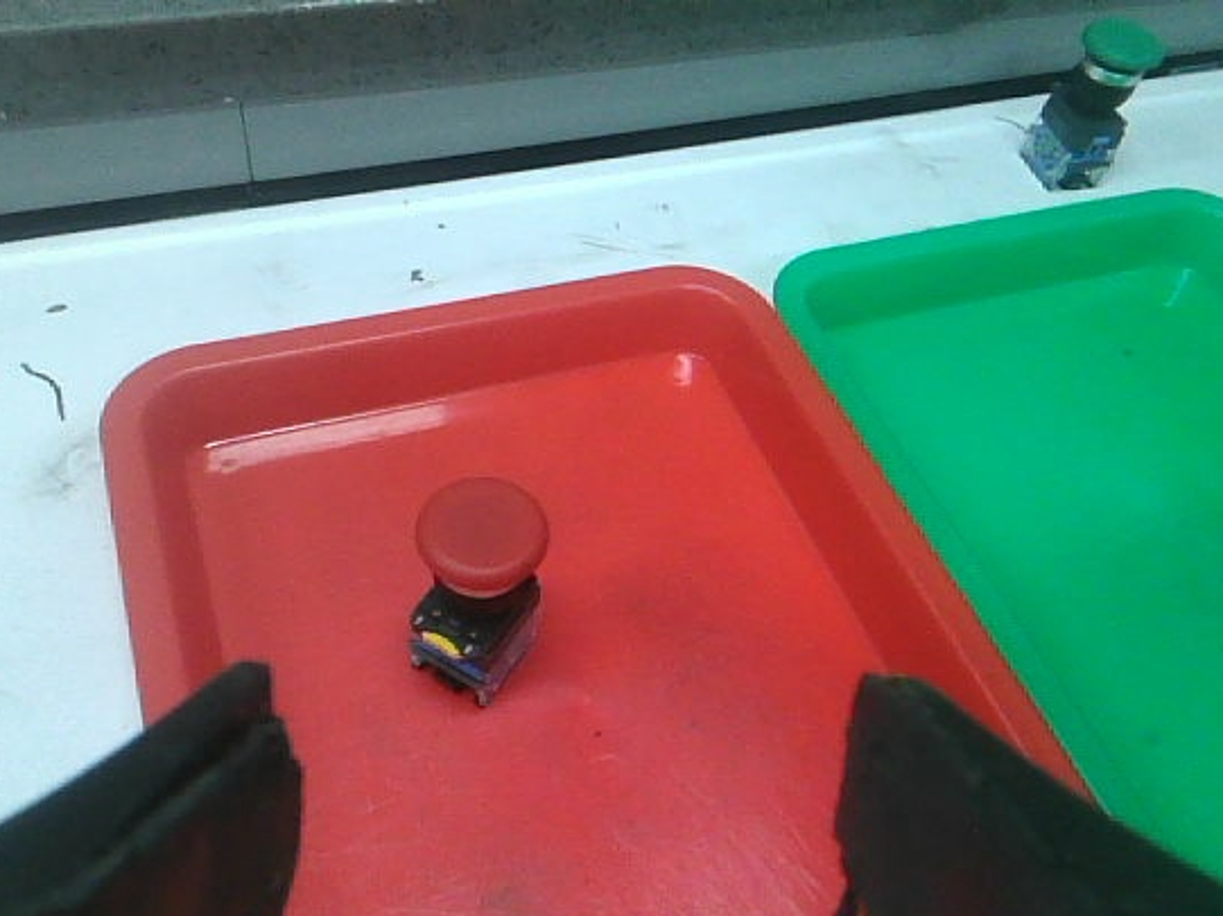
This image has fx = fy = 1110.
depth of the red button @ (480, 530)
About 0.318 metres from the camera.
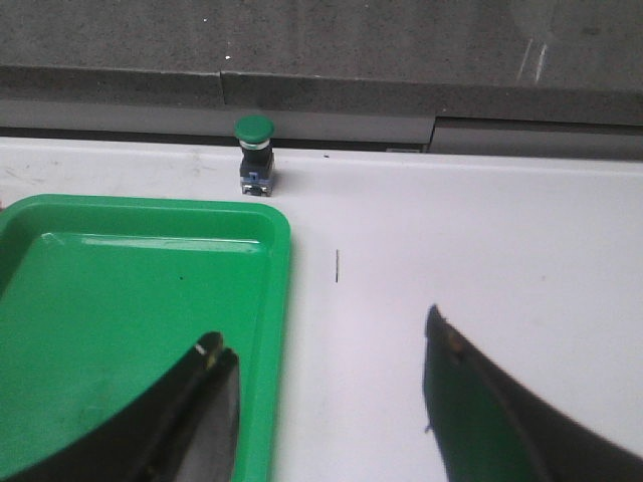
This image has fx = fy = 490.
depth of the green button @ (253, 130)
About 0.465 metres from the camera.
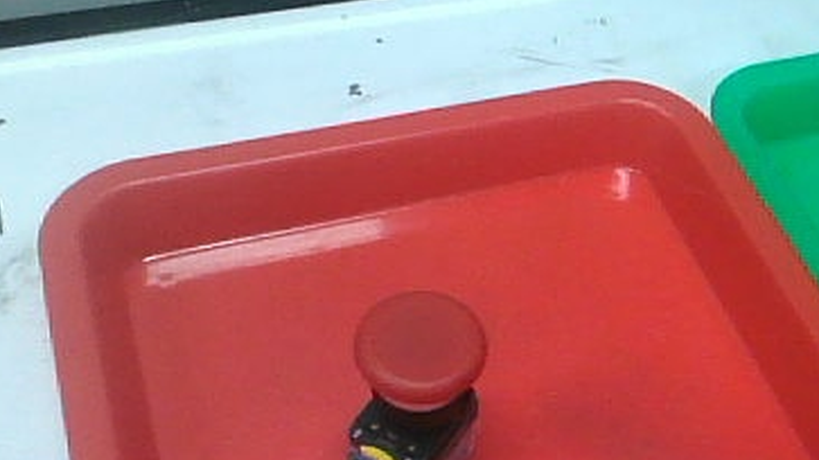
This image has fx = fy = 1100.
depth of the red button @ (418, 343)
About 0.318 metres from the camera.
